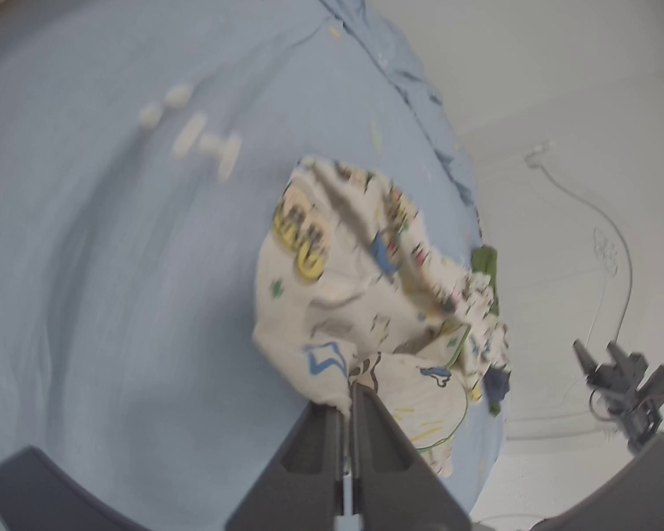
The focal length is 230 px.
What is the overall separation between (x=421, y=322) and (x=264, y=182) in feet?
0.477

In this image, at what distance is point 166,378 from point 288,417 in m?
0.056

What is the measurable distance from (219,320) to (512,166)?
149.8 centimetres

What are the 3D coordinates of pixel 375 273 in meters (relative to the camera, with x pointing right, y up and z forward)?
(0.027, -0.005, 0.140)

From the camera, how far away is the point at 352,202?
0.125 m

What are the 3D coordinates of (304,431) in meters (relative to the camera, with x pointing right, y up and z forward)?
(-0.009, -0.051, 0.061)

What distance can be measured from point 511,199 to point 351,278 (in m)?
1.267

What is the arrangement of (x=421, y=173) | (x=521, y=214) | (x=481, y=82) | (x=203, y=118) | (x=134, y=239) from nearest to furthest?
(x=134, y=239) → (x=203, y=118) → (x=421, y=173) → (x=521, y=214) → (x=481, y=82)

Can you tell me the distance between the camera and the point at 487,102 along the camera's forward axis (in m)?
1.175

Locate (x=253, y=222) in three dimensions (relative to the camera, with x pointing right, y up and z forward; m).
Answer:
(-0.037, 0.020, 0.104)

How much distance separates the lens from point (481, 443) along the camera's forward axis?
0.353 m

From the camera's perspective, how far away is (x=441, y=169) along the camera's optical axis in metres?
0.593

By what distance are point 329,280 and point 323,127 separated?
0.436 ft

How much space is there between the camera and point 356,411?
6.8 centimetres

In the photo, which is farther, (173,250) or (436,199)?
(436,199)

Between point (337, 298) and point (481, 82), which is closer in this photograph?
point (337, 298)

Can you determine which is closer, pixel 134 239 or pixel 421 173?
pixel 134 239

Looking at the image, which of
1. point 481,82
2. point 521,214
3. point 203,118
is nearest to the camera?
point 203,118

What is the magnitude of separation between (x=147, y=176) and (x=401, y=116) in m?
0.459

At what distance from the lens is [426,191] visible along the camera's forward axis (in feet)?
1.200

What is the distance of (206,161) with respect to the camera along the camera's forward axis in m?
0.090

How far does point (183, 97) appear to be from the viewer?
0.083 metres

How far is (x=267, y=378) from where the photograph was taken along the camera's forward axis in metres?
0.091
